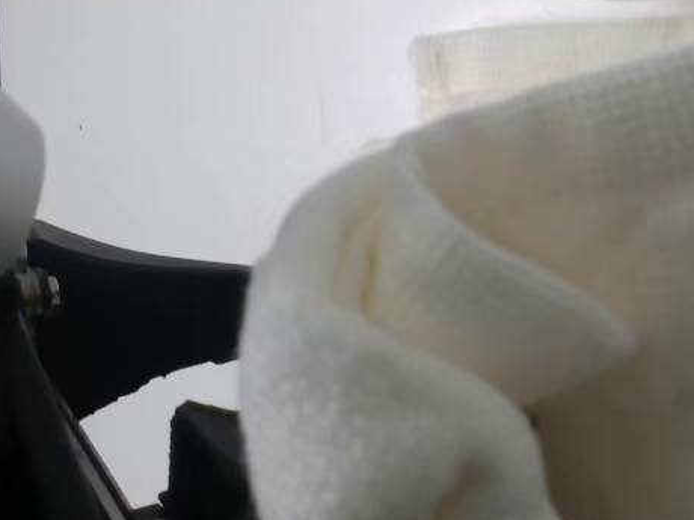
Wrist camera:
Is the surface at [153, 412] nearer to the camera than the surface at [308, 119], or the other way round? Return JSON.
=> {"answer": "surface at [308, 119]"}
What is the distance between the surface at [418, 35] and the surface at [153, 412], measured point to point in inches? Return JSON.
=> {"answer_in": 8.0}
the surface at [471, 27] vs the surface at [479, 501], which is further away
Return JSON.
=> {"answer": "surface at [471, 27]"}
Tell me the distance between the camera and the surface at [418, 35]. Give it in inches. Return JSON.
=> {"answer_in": 7.9}
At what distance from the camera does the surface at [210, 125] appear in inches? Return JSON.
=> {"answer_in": 11.3}
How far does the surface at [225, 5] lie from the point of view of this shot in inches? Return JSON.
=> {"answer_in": 10.7}
